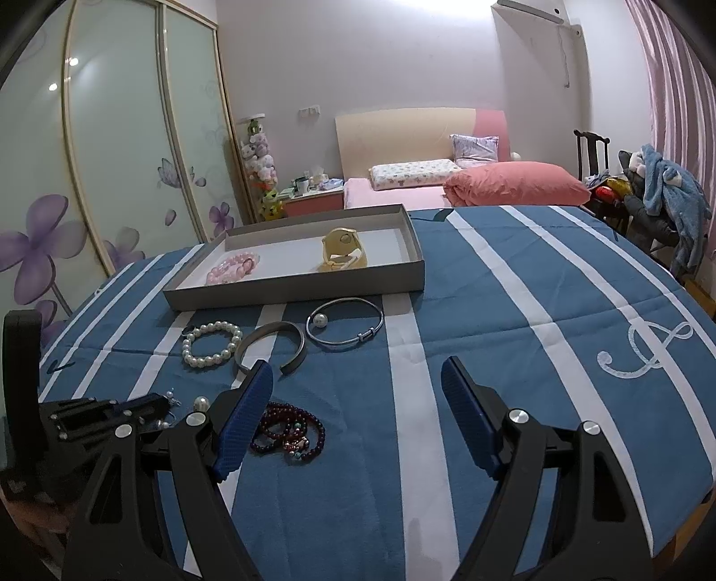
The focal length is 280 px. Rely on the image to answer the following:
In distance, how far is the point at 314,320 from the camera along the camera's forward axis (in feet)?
0.823

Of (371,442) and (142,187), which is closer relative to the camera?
(371,442)

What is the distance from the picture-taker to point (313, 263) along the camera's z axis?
36.6 cm

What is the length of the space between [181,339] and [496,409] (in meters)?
0.308

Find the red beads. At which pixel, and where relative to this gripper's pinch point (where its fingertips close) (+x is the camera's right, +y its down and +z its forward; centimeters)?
[291, 429], offset (-4.5, 5.6, 3.5)

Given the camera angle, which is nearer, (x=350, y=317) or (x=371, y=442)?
(x=371, y=442)

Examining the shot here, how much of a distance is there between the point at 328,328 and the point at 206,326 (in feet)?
0.455

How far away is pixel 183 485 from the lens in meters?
0.043

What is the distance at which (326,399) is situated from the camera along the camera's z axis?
18.6 cm

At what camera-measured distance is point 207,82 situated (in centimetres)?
141.9

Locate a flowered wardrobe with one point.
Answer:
[112, 157]

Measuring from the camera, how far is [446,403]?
6.59 inches

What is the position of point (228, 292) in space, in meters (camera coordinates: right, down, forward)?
(-0.145, 0.002, 0.287)

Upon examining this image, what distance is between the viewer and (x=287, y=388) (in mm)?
197

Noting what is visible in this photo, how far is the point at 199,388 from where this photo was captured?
20.3cm

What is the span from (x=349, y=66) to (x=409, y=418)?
2.405 metres

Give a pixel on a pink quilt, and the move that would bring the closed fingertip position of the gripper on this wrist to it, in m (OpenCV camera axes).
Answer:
(515, 183), offset (0.703, -0.512, 0.893)

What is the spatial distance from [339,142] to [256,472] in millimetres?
2239

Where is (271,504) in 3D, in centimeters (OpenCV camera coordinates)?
(-5.0, 12.6, 12.1)

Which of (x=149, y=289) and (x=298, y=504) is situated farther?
(x=149, y=289)
